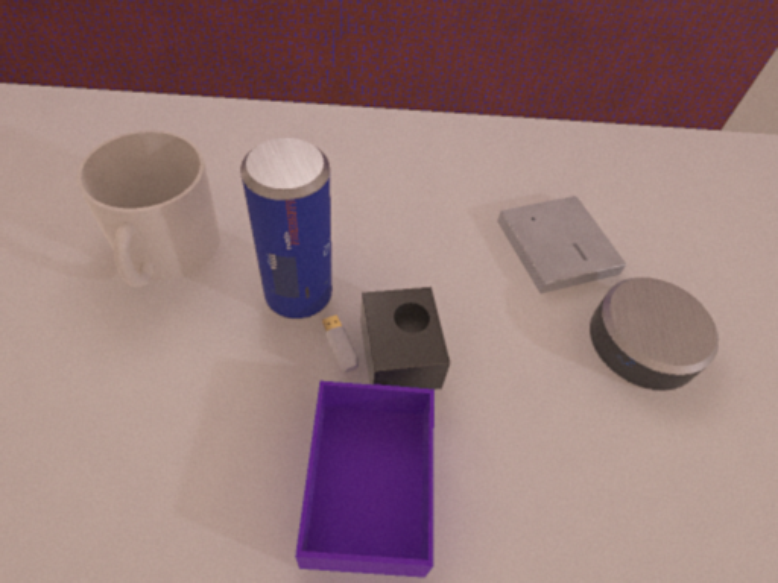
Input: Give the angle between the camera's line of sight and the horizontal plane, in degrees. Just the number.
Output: 54
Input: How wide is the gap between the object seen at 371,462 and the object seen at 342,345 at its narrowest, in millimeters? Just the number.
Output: 25
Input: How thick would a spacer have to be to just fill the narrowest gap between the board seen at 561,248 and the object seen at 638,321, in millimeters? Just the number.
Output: 23
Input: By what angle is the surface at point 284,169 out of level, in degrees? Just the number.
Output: 0
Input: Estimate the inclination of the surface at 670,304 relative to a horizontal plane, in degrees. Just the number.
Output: 0
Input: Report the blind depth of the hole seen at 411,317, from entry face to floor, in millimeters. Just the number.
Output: 14
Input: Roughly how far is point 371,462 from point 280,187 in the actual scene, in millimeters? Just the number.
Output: 183
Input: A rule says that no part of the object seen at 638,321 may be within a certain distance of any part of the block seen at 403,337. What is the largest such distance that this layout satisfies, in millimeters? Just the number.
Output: 123
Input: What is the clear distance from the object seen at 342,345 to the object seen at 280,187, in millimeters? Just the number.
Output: 8
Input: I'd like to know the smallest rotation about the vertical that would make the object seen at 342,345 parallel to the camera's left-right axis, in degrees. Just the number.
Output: 66
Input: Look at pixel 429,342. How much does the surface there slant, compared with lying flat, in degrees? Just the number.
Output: 0
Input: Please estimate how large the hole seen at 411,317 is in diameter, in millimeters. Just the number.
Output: 26
